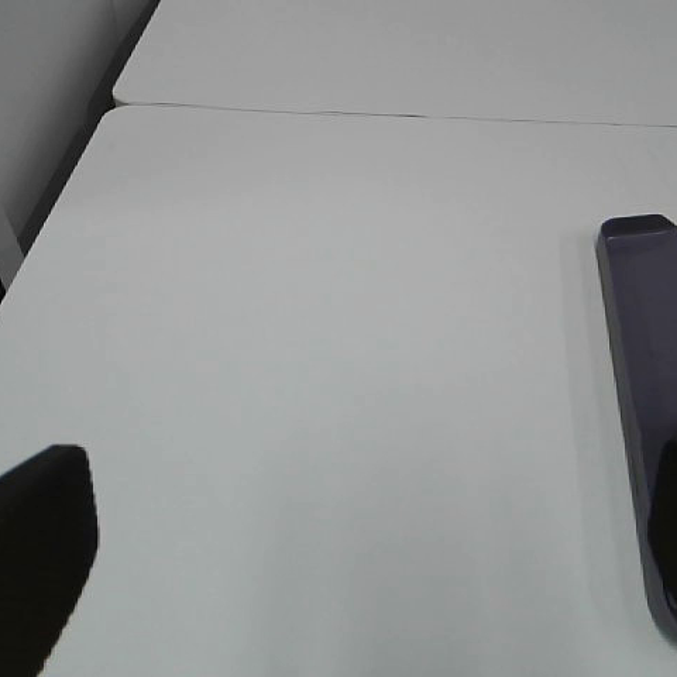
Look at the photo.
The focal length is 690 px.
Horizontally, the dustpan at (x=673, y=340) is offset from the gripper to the right.
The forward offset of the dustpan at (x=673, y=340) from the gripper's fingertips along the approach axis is 33cm.
